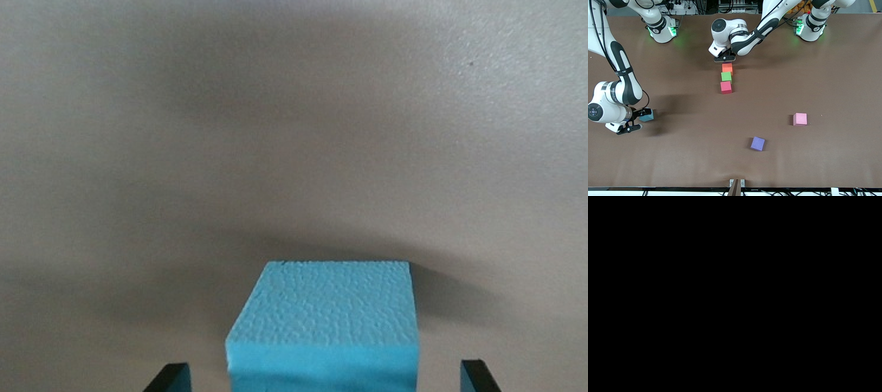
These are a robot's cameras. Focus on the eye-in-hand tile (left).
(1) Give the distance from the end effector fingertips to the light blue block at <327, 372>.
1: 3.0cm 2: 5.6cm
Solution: 1: 3.0cm
